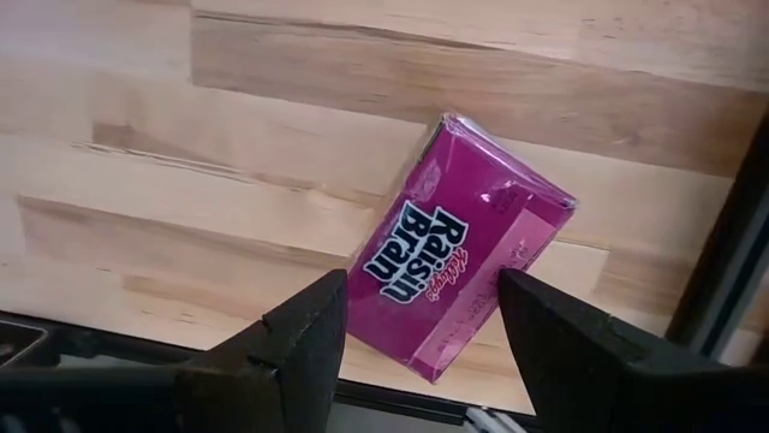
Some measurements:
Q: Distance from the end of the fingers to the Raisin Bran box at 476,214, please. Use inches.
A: 1in
